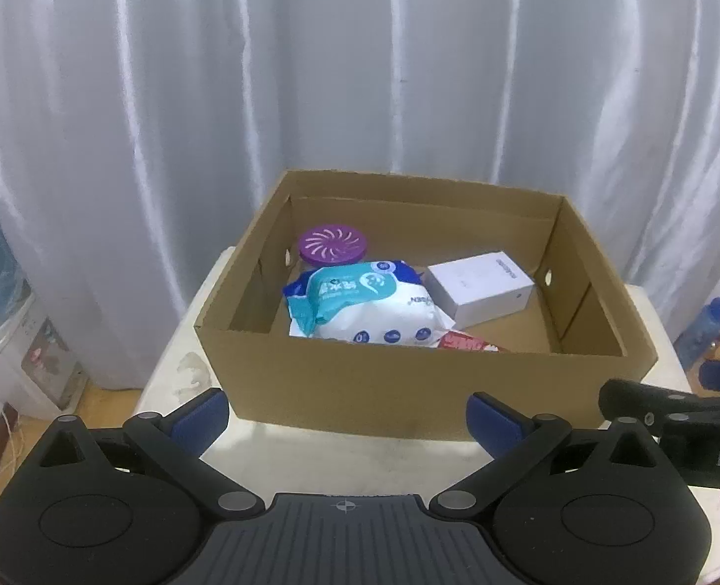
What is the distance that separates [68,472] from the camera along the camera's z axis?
5.3 centimetres

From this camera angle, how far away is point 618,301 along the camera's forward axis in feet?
0.76

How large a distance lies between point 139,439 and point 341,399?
0.17 m

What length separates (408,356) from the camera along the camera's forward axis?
0.20 m

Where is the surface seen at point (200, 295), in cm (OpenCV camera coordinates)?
(-18.7, 0.2, 40.8)

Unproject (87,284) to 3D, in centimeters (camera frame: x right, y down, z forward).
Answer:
(-54.5, -2.2, 59.7)

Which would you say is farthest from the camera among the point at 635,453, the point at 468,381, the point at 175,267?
the point at 175,267

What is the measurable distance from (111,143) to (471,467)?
1.867ft

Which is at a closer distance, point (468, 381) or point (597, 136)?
point (468, 381)

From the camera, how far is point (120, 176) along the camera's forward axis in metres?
0.43

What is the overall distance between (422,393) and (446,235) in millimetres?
214

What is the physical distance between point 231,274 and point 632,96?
1.730 ft

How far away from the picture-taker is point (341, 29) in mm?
346

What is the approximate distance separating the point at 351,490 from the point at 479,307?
197 mm

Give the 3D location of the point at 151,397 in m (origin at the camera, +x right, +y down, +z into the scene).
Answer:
(-0.186, 0.093, 0.285)

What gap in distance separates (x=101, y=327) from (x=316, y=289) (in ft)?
2.23

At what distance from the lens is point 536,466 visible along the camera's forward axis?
68 millimetres

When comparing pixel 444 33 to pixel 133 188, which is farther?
pixel 133 188

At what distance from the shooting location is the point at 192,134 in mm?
444

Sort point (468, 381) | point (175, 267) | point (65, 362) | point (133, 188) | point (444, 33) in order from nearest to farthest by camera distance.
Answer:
point (468, 381)
point (444, 33)
point (133, 188)
point (175, 267)
point (65, 362)

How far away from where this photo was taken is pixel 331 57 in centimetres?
37.2

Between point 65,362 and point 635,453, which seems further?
point 65,362

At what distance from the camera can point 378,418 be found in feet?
0.82
